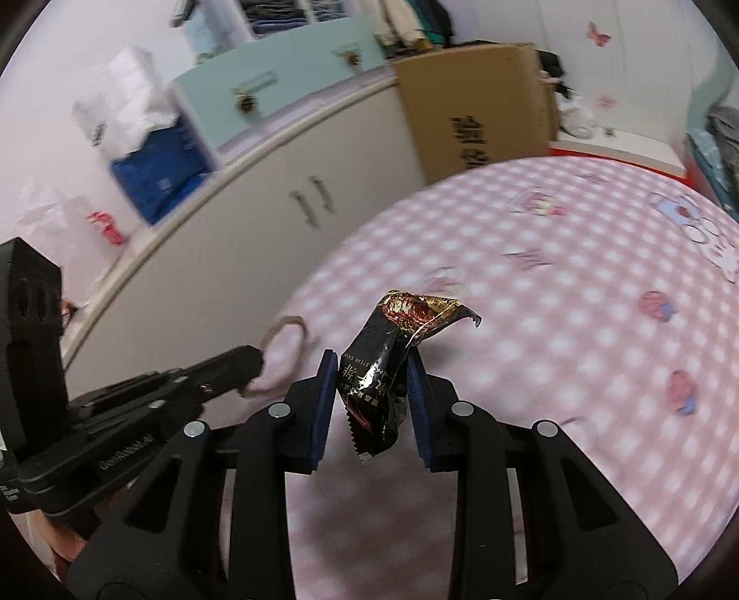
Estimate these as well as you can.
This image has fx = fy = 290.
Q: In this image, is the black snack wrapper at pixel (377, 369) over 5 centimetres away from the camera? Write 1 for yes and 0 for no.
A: 1
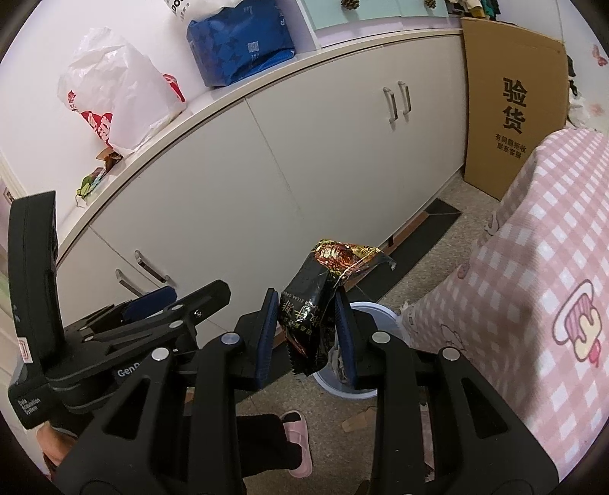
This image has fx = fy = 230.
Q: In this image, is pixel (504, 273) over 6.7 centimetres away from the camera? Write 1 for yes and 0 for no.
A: 1
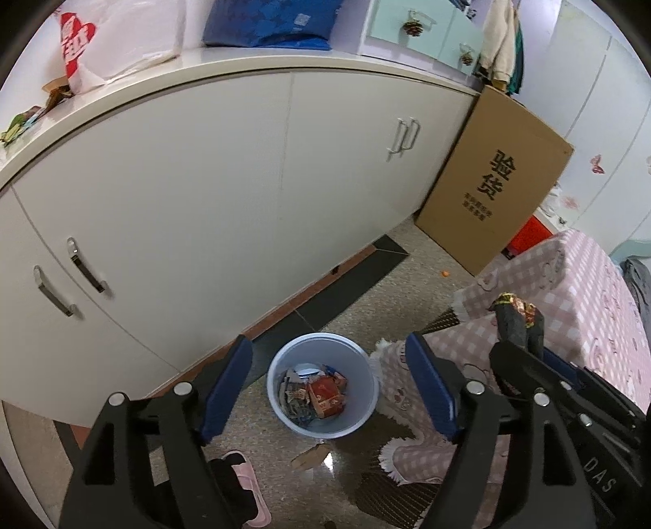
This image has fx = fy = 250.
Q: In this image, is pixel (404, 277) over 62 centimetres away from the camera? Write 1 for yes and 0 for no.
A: 1
